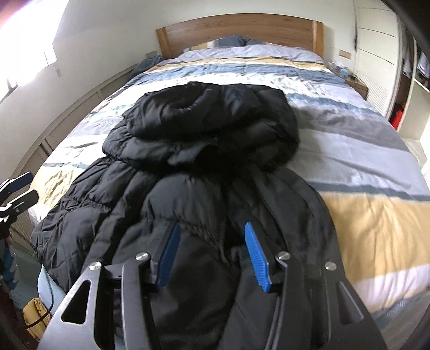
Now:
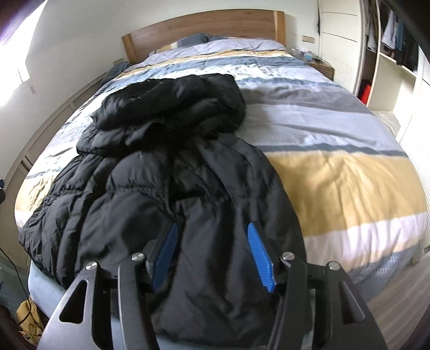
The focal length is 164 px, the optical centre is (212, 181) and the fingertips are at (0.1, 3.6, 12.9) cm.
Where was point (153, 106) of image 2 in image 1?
[205, 122]
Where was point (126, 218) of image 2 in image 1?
[175, 266]
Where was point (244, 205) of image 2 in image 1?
[301, 258]
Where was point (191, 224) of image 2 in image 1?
[249, 277]
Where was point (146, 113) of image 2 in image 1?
[197, 129]
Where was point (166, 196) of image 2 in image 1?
[221, 242]
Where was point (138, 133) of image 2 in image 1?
[187, 154]
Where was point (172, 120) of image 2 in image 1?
[224, 140]
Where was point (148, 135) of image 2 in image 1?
[199, 158]
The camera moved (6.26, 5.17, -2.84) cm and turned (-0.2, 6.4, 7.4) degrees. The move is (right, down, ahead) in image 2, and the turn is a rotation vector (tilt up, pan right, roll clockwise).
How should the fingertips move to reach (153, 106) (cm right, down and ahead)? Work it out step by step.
Same point in image 1: (205, 122)
Lens distortion: too large to triangulate
Estimated depth ≈ 28.3 cm
Right of the camera ≈ -11.5 cm
Down from the camera ≈ -14.8 cm
Offset = (right, down, depth) - fingertips = (-11.5, -14.8, 28.3) - (0.1, 3.6, 12.9) = (-11.6, -18.4, 15.4) cm
Between the fingers? no
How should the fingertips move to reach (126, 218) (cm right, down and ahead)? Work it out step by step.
Same point in image 1: (175, 266)
Lens distortion: too large to triangulate
Estimated depth ≈ 18.4 cm
Right of the camera ≈ -10.8 cm
Down from the camera ≈ 4.6 cm
Offset = (right, down, depth) - fingertips = (-10.8, 4.6, 18.4) - (0.1, 3.6, 12.9) = (-10.9, 1.0, 5.5) cm
Between the fingers? no
